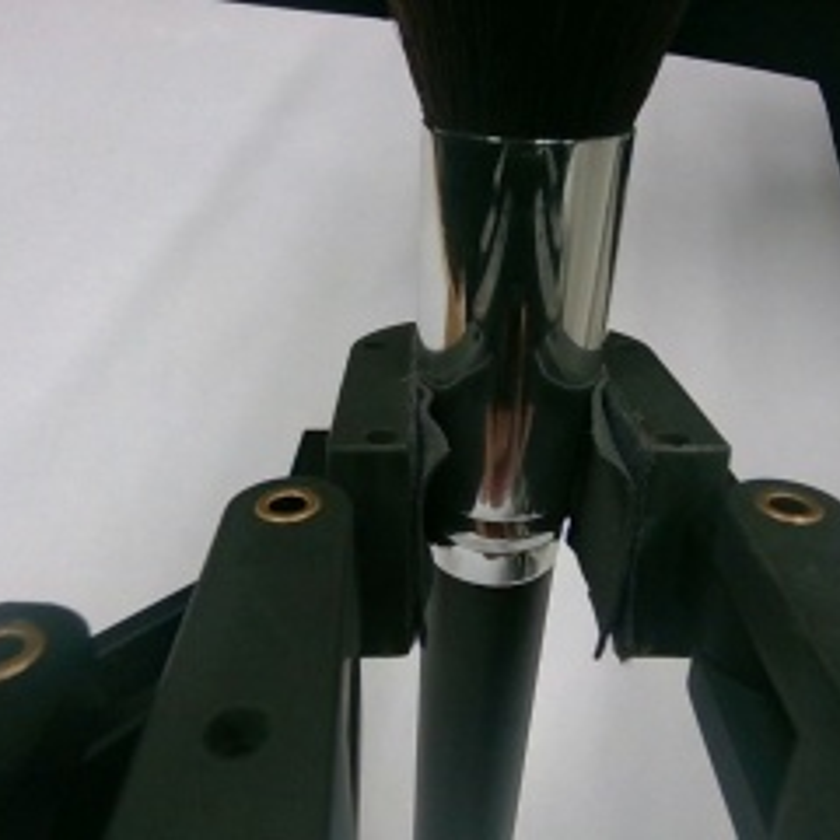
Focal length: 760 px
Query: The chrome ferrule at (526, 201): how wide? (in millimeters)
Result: 21 millimeters.
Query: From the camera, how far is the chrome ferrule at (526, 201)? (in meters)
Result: 0.076 meters.
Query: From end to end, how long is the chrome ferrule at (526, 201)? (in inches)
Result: 2.0 inches.
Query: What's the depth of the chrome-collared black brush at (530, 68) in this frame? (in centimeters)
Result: 6.9 centimeters.
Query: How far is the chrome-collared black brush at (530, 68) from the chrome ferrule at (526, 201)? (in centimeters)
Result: 1.2 centimeters.
